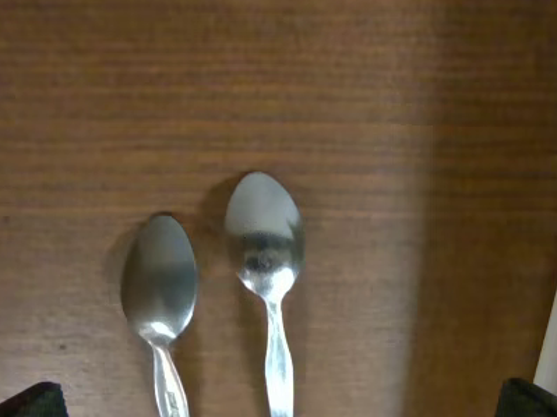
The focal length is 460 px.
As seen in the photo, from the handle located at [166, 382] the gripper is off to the right.
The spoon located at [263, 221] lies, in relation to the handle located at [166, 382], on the right side of it in the image.
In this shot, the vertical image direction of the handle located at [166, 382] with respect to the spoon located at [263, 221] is down.
